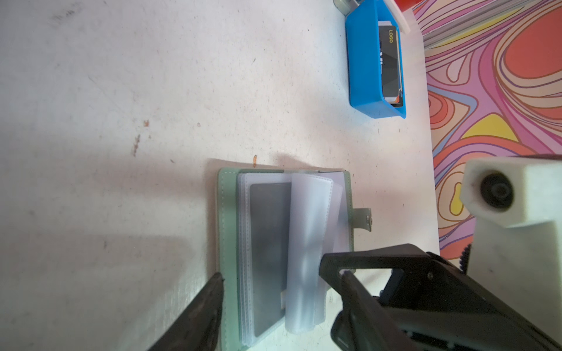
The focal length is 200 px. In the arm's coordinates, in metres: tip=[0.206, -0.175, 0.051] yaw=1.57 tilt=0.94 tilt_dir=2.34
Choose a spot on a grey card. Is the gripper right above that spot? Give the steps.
Grey card: at (267, 243)
Where the gripper would land: (242, 269)
Error right in the picture: about 0.018 m
Error up in the picture: about 0.012 m
Picture right, in the arm's axes = (cos(yaw), sin(yaw)) = (cos(1.57), sin(1.57)) = (0.001, 1.000)
Picture up, in the arm's axes = (-sin(yaw), cos(yaw)) = (-1.000, 0.001)
Move = error right * picture right + error up * picture up = 0.018 * (0.001, 1.000) + 0.012 * (-1.000, 0.001) = (-0.012, 0.018) m
Goal = tip + move = (0.206, -0.175) + (-0.012, 0.018) = (0.194, -0.157) m
Length of the move = sqrt((-0.012)^2 + 0.018^2) = 0.022 m
Lined up (within 0.02 m)? 0.022 >= 0.02, so no
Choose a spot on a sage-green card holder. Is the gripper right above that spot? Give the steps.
Sage-green card holder: at (226, 231)
Where the gripper would land: (242, 269)
Error right in the picture: about -0.009 m
Error up in the picture: about 0.021 m
Picture right, in the arm's axes = (cos(yaw), sin(yaw)) = (cos(1.57), sin(1.57)) = (0.001, 1.000)
Picture up, in the arm's axes = (-sin(yaw), cos(yaw)) = (-1.000, 0.001)
Move = error right * picture right + error up * picture up = -0.009 * (0.001, 1.000) + 0.021 * (-1.000, 0.001) = (-0.021, -0.009) m
Goal = tip + move = (0.206, -0.175) + (-0.021, -0.009) = (0.185, -0.184) m
Length of the move = sqrt((-0.021)^2 + (-0.009)^2) = 0.023 m
Lined up (within 0.02 m)? 0.023 >= 0.02, so no
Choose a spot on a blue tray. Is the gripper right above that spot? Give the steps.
Blue tray: at (361, 60)
Where the gripper would land: (242, 269)
Error right in the picture: about 0.148 m
Error up in the picture: about 0.190 m
Picture right, in the arm's axes = (cos(yaw), sin(yaw)) = (cos(1.57), sin(1.57)) = (0.001, 1.000)
Picture up, in the arm's axes = (-sin(yaw), cos(yaw)) = (-1.000, 0.001)
Move = error right * picture right + error up * picture up = 0.148 * (0.001, 1.000) + 0.190 * (-1.000, 0.001) = (-0.190, 0.148) m
Goal = tip + move = (0.206, -0.175) + (-0.190, 0.148) = (0.016, -0.027) m
Length of the move = sqrt((-0.190)^2 + 0.148^2) = 0.241 m
Lined up (within 0.02 m)? 0.241 >= 0.02, so no
